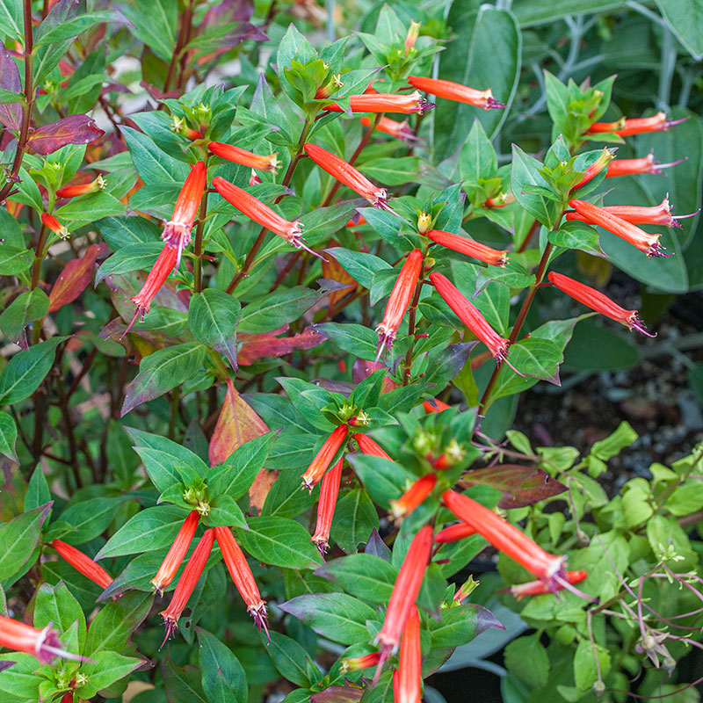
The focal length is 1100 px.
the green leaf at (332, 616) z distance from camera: 31 centimetres
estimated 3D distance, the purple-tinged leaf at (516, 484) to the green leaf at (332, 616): 6 centimetres
